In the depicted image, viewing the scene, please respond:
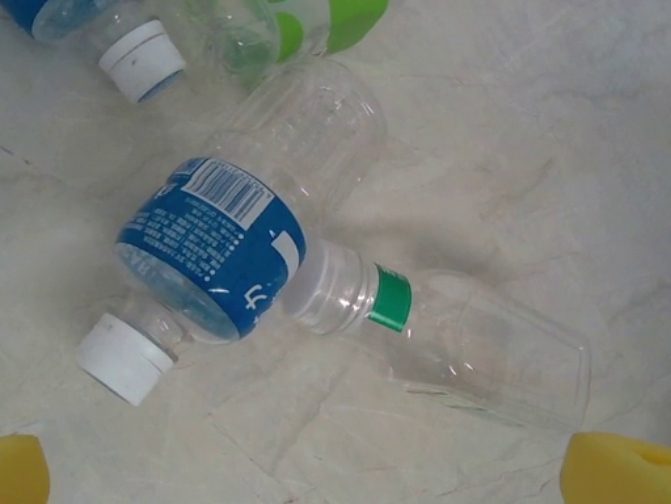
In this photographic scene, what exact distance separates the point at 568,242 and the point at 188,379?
0.286m

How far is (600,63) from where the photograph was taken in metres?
0.447

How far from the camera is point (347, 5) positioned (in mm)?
241

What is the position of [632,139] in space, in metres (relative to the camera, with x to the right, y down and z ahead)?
(0.248, -0.094, 0.449)

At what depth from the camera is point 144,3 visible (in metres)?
0.207

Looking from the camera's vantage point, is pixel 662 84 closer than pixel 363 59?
No

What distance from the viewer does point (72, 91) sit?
0.220m

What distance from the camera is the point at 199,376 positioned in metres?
0.226

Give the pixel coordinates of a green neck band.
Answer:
[391, 298]

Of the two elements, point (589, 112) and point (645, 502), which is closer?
point (645, 502)

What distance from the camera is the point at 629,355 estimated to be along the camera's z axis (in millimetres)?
391

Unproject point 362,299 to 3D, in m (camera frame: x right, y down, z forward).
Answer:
(0.011, 0.021, 0.223)

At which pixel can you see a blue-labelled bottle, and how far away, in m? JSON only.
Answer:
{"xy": [216, 246], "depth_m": 0.175}

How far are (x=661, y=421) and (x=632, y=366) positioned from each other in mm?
49

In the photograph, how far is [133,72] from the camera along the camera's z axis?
0.203m

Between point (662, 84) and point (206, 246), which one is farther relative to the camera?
point (662, 84)

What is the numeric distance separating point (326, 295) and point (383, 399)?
0.087 metres

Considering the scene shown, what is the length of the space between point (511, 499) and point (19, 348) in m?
0.277

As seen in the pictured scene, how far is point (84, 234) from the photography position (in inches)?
8.34
